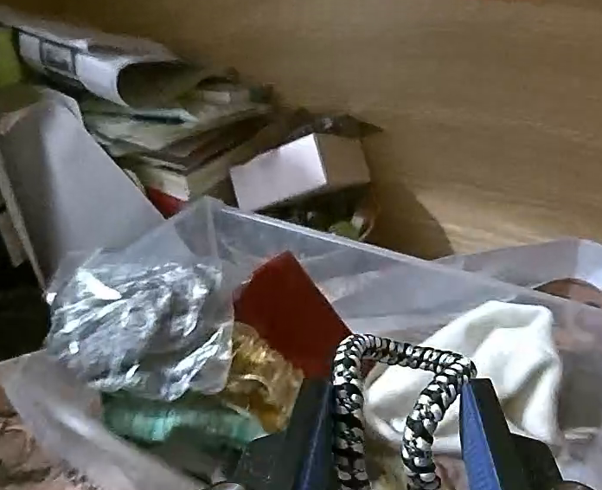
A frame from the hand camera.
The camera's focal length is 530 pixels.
the depth at the spot at pixel (x=364, y=248)? [centimetres]
26.9 cm
Camera distance of the spot at pixel (x=110, y=391)? [centimetres]
20.8 cm
Is the spot at pixel (x=25, y=45) less than 51 cm away from where the picture was taken? Answer yes or no.
Yes
Does the spot at pixel (x=138, y=392) appear deeper in the image than the spot at pixel (x=11, y=347)? Answer yes or no.
Yes
